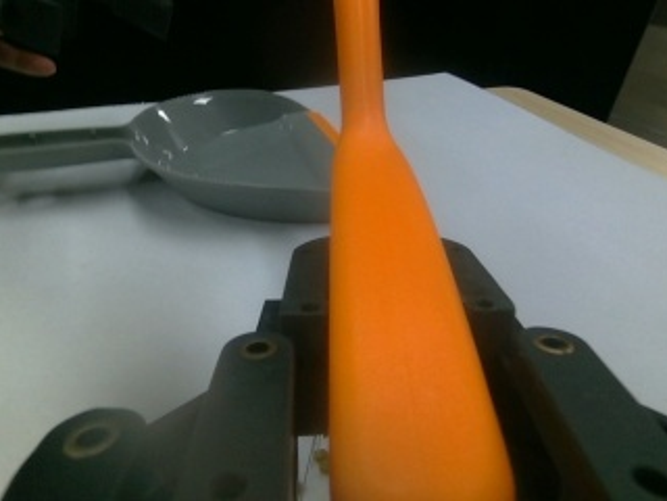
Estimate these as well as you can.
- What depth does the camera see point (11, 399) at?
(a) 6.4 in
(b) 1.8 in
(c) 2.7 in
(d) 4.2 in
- a
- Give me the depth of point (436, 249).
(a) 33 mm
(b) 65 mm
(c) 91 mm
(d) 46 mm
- c
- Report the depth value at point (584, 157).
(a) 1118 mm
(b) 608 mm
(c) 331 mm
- c
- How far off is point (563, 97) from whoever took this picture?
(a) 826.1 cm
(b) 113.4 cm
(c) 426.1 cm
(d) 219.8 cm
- b
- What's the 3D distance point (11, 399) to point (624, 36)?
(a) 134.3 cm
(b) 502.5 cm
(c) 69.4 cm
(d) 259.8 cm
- a
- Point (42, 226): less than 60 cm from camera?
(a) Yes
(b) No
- a
